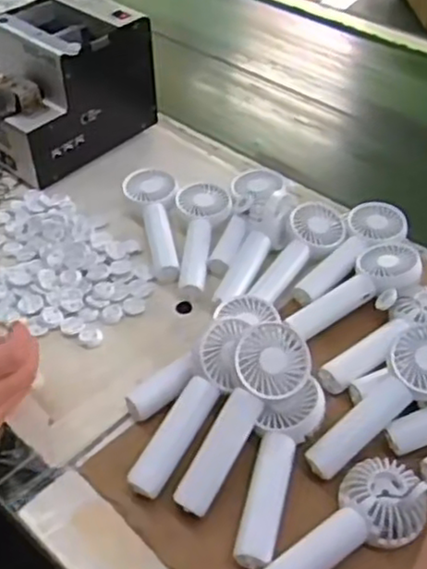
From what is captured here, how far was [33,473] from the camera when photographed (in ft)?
1.71

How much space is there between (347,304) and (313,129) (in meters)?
0.34

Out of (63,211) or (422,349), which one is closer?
(422,349)

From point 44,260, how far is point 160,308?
0.408 ft

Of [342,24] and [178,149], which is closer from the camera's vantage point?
[178,149]

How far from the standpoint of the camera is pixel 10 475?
0.52 m

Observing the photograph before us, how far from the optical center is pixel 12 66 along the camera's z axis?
75.0 centimetres

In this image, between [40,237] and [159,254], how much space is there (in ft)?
0.41

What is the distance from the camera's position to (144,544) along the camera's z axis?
1.555 ft

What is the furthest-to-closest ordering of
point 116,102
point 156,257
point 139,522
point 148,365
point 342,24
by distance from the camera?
point 342,24, point 116,102, point 156,257, point 148,365, point 139,522

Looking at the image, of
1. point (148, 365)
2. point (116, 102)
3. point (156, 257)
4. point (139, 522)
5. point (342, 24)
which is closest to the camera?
point (139, 522)

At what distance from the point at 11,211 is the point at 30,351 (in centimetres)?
25.3

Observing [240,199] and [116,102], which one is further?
[116,102]

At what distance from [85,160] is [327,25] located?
51.1 centimetres

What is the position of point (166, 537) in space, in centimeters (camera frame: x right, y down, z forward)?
(-3.1, 17.0, 47.7)

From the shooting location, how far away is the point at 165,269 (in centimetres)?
64.0

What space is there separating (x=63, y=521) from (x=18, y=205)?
1.181ft

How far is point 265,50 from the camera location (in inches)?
41.23

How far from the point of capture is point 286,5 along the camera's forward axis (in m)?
1.13

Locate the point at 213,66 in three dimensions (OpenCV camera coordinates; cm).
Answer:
(0.1, -31.7, 98.7)

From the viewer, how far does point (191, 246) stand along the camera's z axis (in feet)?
2.16

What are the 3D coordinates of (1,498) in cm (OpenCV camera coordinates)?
(-14.9, 15.0, 49.8)

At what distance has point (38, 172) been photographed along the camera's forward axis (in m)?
0.73
